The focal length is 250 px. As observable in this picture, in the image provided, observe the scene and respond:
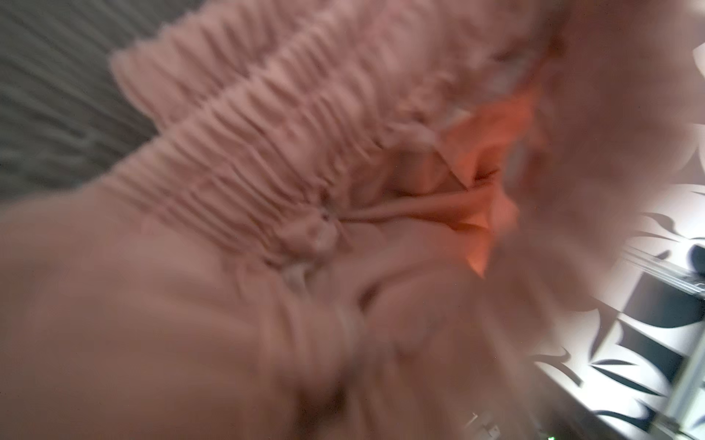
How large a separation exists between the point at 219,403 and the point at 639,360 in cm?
97.1

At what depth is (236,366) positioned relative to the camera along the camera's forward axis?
8.1 cm

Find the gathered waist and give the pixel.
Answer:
(248, 152)

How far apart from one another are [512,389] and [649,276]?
0.95 meters

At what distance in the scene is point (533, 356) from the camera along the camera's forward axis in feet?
0.32

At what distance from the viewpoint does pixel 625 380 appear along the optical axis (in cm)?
62.2

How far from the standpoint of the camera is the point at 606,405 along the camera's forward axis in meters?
0.62

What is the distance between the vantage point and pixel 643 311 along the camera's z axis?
0.65 metres

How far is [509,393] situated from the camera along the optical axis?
8.2 centimetres

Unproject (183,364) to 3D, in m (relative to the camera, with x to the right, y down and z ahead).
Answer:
(-0.052, 0.042, 0.072)

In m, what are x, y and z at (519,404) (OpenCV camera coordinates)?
(0.052, 0.059, 0.081)

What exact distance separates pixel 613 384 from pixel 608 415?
0.233ft

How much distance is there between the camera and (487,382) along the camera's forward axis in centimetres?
9.2

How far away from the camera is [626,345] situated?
2.107 feet
